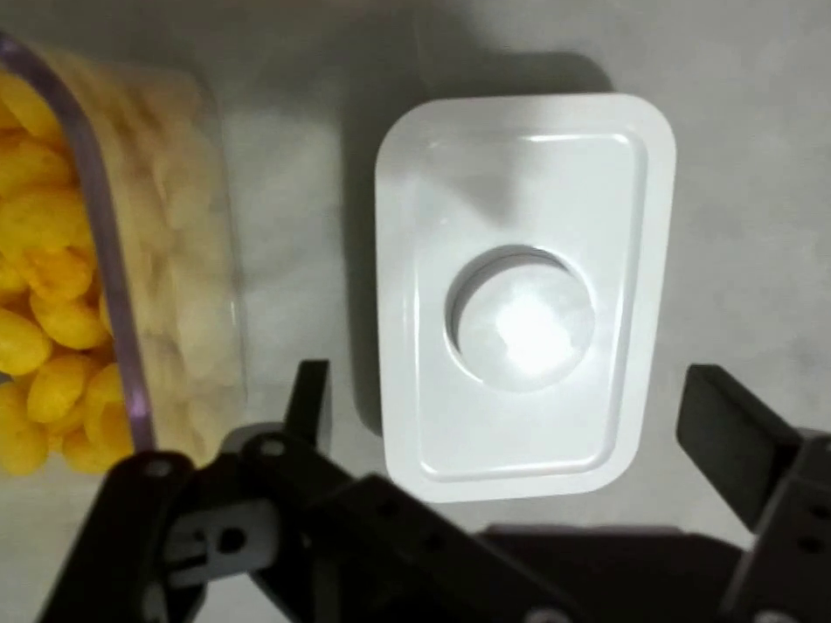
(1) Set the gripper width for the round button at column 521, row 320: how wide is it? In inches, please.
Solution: It's about 2.2 in across.
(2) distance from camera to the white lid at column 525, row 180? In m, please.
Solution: 0.234 m from the camera.
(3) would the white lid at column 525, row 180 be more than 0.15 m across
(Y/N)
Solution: N
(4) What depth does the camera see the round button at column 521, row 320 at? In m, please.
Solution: About 0.242 m.
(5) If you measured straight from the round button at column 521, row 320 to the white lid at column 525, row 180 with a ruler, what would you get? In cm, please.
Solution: ~5.2 cm
